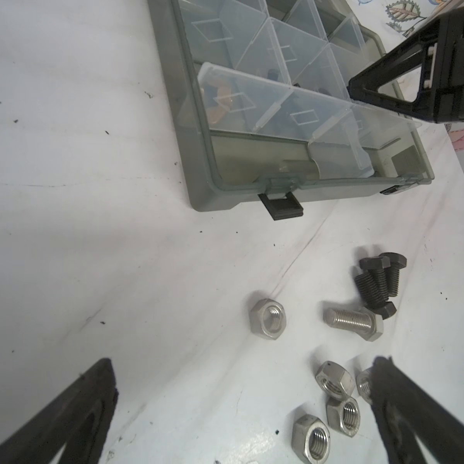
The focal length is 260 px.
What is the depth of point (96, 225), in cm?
15.0
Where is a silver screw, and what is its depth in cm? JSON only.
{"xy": [364, 323], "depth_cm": 22.2}
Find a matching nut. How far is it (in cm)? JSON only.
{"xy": [333, 379], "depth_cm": 18.9}
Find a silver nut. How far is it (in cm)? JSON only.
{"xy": [310, 439], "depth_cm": 17.6}
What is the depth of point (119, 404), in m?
0.133
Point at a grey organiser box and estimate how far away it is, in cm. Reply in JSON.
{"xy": [279, 142], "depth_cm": 25.3}
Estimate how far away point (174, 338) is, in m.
0.155
